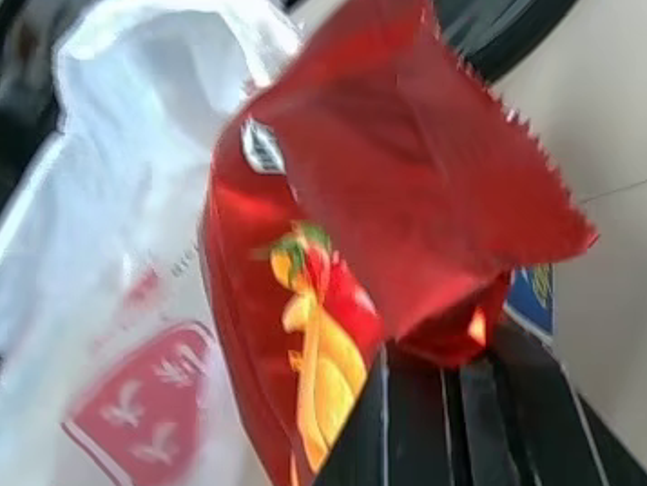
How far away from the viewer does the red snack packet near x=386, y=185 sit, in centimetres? About 8.7 cm.
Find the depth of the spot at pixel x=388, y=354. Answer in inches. About 3.0 in.
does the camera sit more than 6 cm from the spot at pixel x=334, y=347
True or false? True.
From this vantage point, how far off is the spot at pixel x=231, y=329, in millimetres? About 156 mm.
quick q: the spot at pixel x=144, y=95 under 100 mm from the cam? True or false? False.
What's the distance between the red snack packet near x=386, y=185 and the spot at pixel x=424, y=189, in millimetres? About 7 mm.
